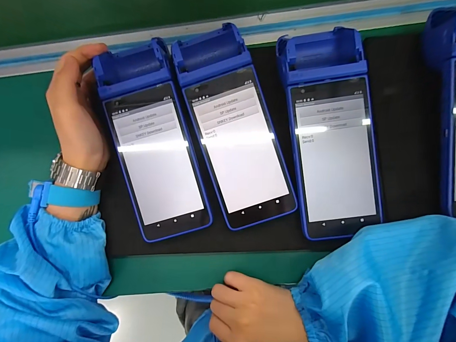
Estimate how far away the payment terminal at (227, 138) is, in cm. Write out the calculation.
Opposite edges: (203, 34), (265, 222)
Actual span ≈ 21.6 cm
Apparent span = √((265 − 203)² + (222 − 34)²) = 198 px
Focal length ≈ 240 px
Depth = focal length × actual span / apparent span = 240 × 21.6 / 198 = 26.2 cm
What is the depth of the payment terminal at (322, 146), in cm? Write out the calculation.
Opposite edges: (316, 33), (348, 237)
Actual span ≈ 21.6 cm
Apparent span = √((348 − 316)² + (237 − 33)²) = 206 px
Depth = focal length × actual span / apparent span = 240 × 21.6 / 206 = 25.2 cm
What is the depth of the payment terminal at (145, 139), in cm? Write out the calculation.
Opposite edges: (127, 50), (177, 236)
Actual span ≈ 22.3 cm
Apparent span = √((177 − 127)² + (236 − 50)²) = 193 px
Depth = focal length × actual span / apparent span = 240 × 22.3 / 193 = 27.7 cm
